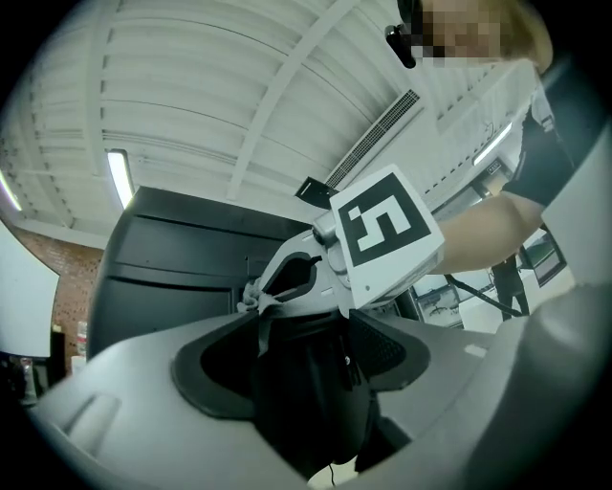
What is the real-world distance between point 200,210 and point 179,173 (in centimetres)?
158.1

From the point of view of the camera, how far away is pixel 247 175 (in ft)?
4.987

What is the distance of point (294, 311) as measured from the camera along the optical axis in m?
0.143

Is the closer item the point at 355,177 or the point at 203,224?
the point at 203,224

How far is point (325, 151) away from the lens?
1.483 meters

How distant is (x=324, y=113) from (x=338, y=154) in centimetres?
52.1

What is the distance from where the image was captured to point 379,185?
0.099 metres

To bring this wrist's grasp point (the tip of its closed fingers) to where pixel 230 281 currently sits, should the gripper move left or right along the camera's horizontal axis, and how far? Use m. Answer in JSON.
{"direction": "left", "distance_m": 0.151}

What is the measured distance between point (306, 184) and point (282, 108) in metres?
1.084

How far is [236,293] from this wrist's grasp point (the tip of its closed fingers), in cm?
19.5

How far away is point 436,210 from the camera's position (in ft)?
9.041

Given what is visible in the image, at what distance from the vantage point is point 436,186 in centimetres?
241.3

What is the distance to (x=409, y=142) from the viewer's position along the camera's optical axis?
3.847 feet

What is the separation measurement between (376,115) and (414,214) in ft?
6.092

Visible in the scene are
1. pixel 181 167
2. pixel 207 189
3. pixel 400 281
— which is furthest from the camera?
pixel 207 189

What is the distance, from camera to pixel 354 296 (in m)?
0.091

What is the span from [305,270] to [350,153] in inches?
61.15

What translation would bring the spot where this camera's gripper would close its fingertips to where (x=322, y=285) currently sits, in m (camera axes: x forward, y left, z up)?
(0.029, -0.009, 0.009)

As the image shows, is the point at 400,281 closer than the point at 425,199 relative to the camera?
Yes

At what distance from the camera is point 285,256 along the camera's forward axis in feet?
0.565

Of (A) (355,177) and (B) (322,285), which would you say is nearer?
(B) (322,285)

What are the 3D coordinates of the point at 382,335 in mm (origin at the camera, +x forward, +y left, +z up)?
(54, -34, -42)

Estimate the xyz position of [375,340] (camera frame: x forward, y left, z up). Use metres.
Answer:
(0.058, -0.034, -0.048)

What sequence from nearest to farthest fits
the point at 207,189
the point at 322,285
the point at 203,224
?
the point at 322,285 → the point at 203,224 → the point at 207,189

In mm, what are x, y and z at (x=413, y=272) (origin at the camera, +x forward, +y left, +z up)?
(73, -64, -19)

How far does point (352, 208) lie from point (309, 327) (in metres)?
0.195

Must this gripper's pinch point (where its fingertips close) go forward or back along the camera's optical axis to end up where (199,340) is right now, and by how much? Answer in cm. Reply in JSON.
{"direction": "back", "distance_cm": 6.7}
